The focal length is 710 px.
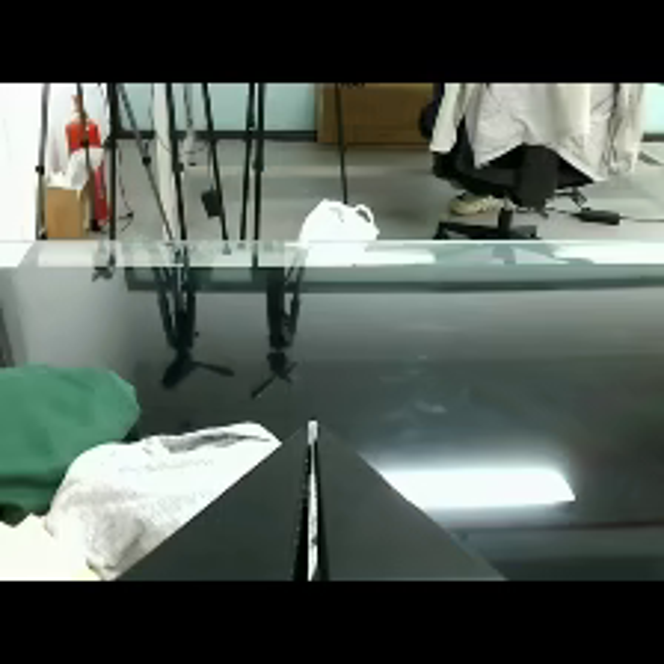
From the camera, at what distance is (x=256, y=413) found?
2.269 ft

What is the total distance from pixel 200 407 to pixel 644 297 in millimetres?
589

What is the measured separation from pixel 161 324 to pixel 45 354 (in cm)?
13.3

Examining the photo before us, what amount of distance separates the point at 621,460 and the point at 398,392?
215 mm

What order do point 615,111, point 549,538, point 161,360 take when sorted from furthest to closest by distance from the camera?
point 615,111
point 161,360
point 549,538

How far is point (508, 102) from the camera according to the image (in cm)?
225.4

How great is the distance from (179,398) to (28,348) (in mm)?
204

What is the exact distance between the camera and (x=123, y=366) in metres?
0.76

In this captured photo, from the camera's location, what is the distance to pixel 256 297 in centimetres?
89.7

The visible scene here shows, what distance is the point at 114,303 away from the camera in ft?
2.89

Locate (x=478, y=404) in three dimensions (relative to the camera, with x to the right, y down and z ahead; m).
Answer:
(0.169, 0.061, 0.709)

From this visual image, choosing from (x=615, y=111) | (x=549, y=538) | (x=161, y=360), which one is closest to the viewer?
(x=549, y=538)

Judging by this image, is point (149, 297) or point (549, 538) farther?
point (149, 297)

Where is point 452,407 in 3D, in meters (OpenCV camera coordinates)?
(0.141, 0.064, 0.703)

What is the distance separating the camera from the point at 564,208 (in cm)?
334.7

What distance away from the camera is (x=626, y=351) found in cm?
80.0

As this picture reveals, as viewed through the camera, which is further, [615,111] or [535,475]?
[615,111]

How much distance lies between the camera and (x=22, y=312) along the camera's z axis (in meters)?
0.86

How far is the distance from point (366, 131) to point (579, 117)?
2.09 metres

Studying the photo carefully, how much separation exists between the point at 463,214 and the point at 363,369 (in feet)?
8.56

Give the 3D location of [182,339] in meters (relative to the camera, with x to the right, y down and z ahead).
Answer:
(-0.144, -0.004, 0.808)

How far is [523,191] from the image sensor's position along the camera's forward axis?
2389 mm

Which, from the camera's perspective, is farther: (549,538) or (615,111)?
(615,111)
